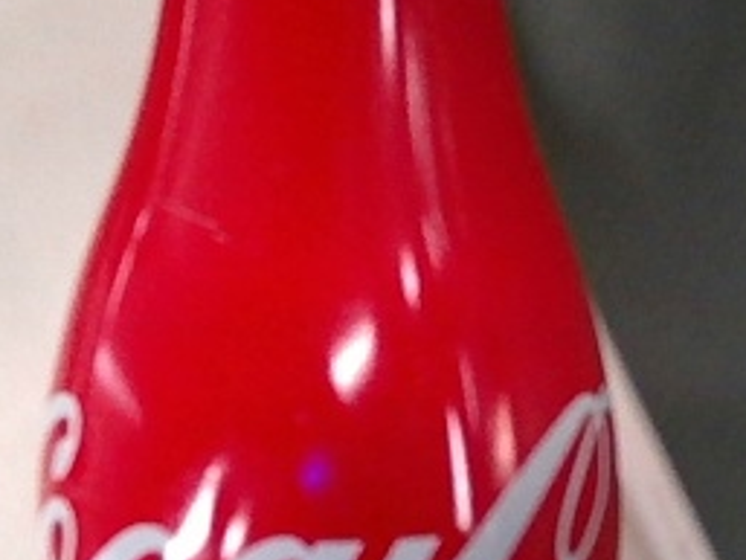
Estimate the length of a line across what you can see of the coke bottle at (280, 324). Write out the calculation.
True span ≈ 4.2 cm
Opposite edges: (71, 324), (590, 324)
Span in the image = 590 - 71 = 519 px
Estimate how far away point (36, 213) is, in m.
0.192
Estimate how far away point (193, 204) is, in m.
0.086
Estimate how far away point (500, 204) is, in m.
0.090
